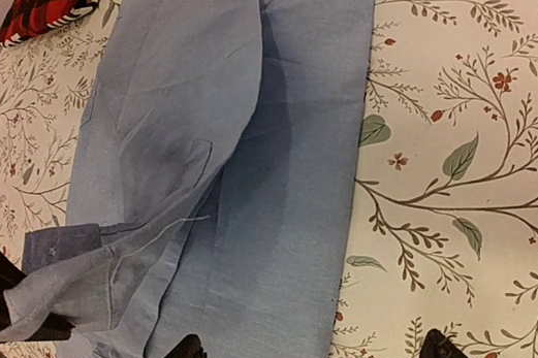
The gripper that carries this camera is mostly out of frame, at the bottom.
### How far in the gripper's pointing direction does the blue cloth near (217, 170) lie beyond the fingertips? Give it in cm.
That'd be 14.7 centimeters.

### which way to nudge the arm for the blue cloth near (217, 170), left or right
Left for the blue cloth near (217, 170).

